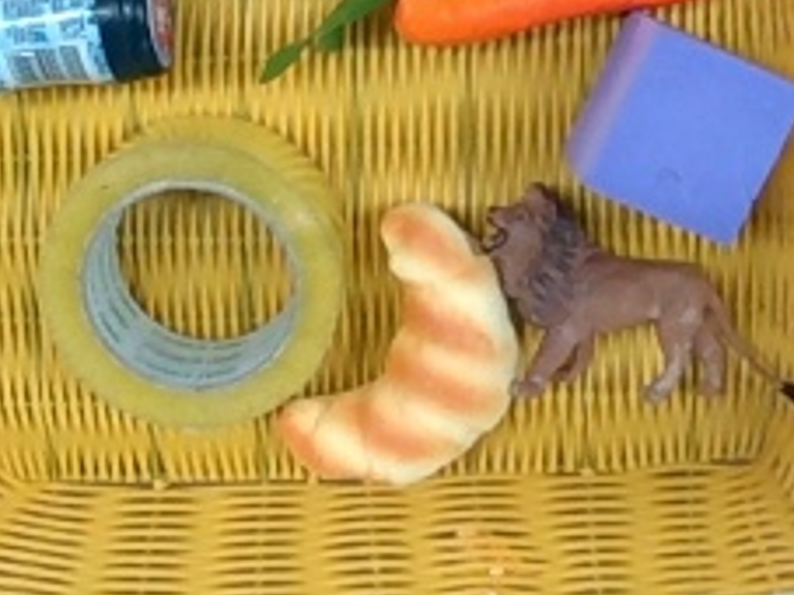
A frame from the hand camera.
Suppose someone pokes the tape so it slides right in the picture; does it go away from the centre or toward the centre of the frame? toward the centre
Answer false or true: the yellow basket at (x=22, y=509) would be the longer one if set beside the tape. true
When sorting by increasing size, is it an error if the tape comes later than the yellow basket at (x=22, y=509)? yes
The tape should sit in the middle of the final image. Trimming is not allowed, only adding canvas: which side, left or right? left
